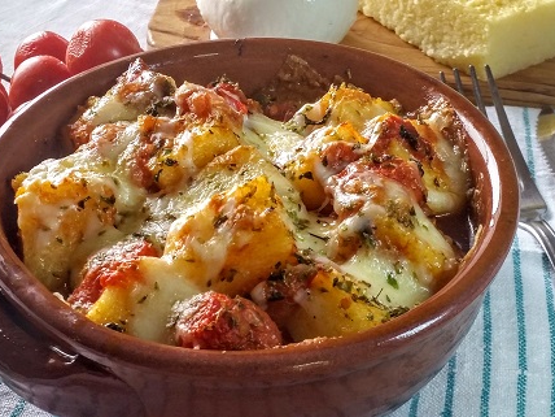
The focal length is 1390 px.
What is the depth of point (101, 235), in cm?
38.3
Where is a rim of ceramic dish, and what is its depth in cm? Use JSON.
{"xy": [272, 357], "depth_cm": 33.7}
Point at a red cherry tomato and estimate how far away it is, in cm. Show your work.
Location: (100, 44)
Endpoints: (66, 55), (134, 34)
Apparent size = √((134 − 66)² + (55 − 34)²) = 71 px
Actual size ≈ 2.7 cm
Distance from the camera = focal length × actual size / apparent size = 1390 × 2.7 / 71 = 52.9 cm
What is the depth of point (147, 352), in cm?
33.8
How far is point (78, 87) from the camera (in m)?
0.43
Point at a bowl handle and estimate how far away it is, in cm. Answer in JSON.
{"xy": [40, 357], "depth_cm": 35.7}
